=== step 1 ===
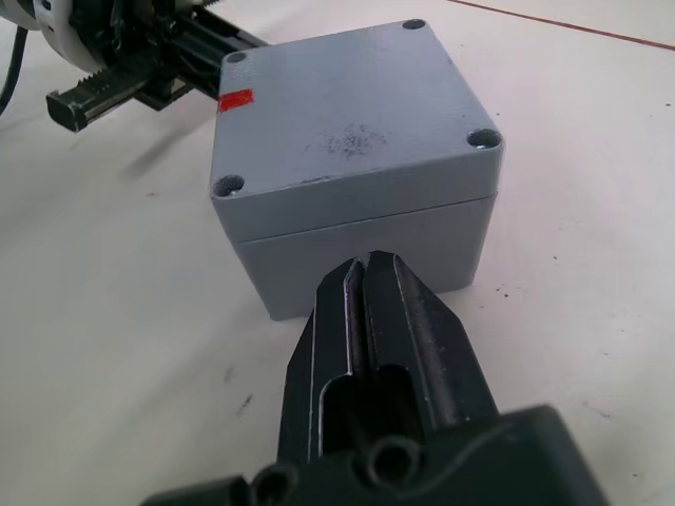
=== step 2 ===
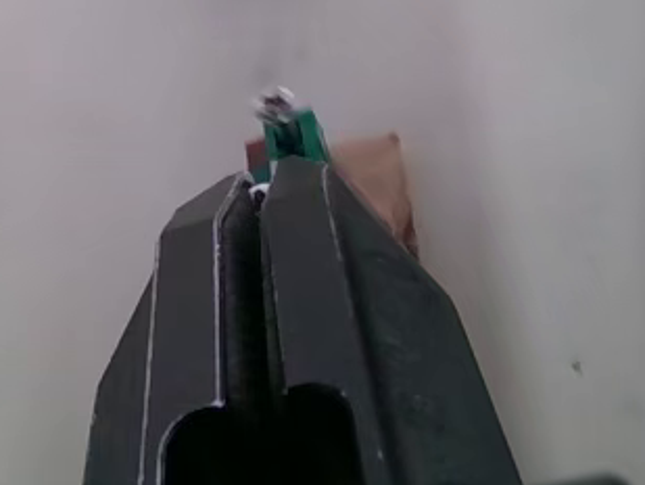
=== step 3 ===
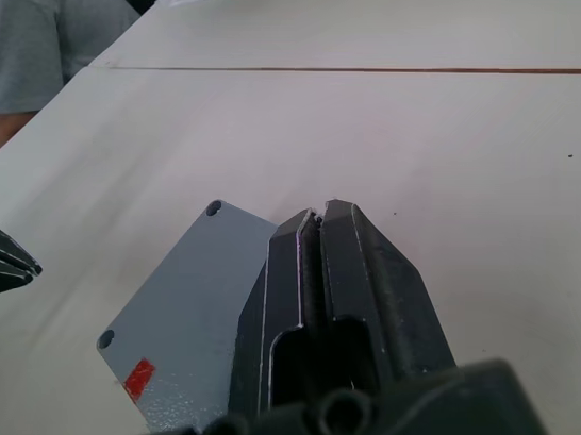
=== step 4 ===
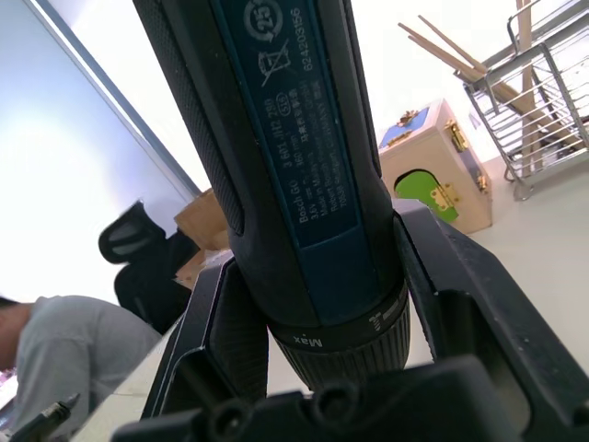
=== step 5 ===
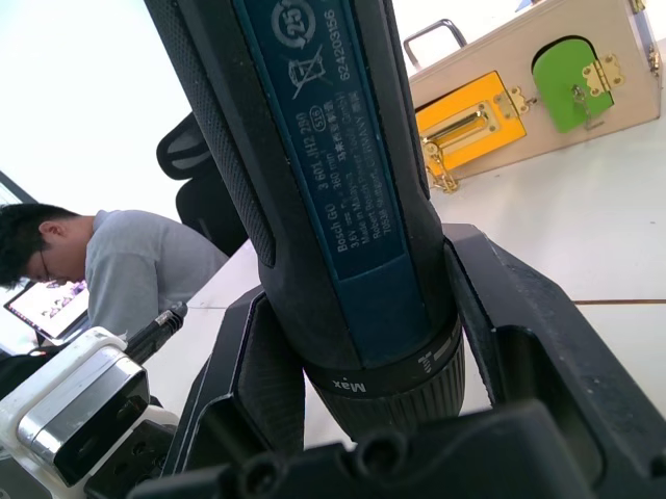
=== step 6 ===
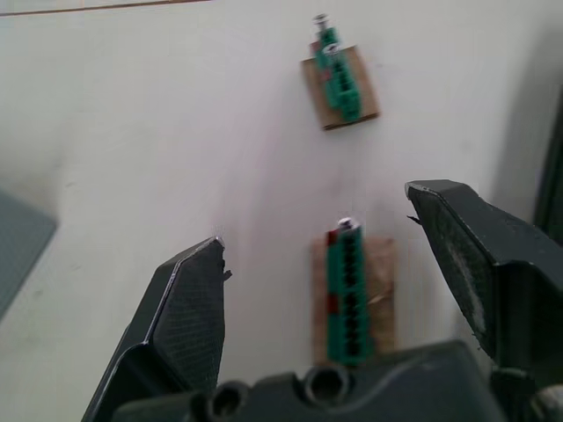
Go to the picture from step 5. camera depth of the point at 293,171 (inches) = 2
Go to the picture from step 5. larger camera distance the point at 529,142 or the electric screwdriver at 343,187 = point at 529,142
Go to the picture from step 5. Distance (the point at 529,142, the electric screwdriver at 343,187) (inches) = 14
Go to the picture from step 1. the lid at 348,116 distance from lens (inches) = 4
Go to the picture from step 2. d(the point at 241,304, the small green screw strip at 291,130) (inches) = 2
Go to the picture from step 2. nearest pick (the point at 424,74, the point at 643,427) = point at 643,427
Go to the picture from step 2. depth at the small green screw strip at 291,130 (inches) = 5
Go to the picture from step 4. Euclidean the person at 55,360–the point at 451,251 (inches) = 41
